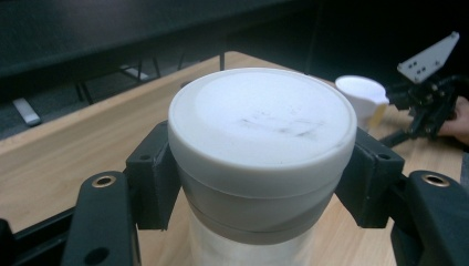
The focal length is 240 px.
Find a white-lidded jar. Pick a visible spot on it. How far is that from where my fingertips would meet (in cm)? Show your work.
Where the fingertips would meet: at (255, 149), depth ≈ 11.4 cm
White-lidded jar: at (260, 166), depth ≈ 6.2 cm
Forward = object depth − fingertip depth = 6.2 − 11.4 = -5.2 cm
Right of the fingertips ≈ -0.3 cm
Down from the fingertips ≈ 0.1 cm
Straight-line distance = √(forward² + right² + down²) = √((-5.2)² + (-0.3)² + 0.1²) = 5.2 cm
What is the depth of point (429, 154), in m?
0.450
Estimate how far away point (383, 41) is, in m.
0.651
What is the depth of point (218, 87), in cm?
9.3
